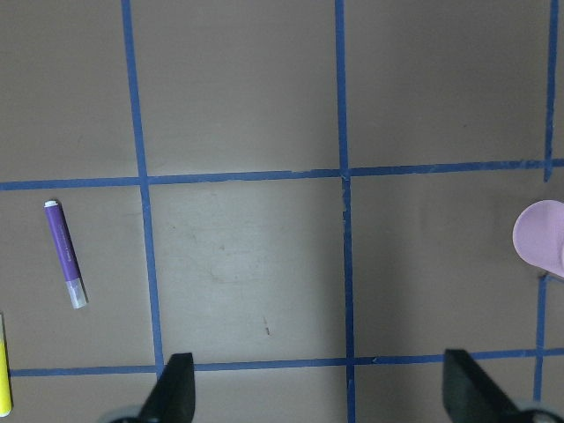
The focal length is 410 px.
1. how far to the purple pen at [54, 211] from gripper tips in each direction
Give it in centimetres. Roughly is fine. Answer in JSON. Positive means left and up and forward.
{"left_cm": 29, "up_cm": 2, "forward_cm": 33}
